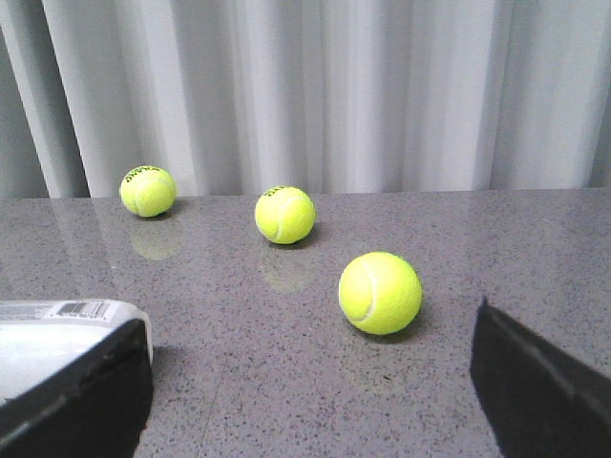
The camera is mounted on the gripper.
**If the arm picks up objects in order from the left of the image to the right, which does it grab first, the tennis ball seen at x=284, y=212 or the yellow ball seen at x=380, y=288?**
the tennis ball

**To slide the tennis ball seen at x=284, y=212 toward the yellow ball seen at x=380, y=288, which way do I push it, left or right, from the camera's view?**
right

